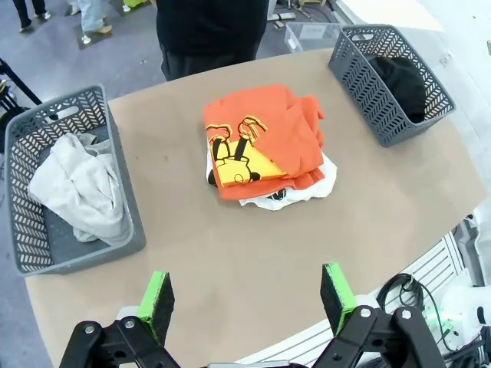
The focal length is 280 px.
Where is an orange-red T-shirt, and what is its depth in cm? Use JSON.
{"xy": [261, 141], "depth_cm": 46.6}
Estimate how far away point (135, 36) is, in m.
1.775
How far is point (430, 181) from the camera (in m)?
0.593
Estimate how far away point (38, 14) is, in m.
1.765
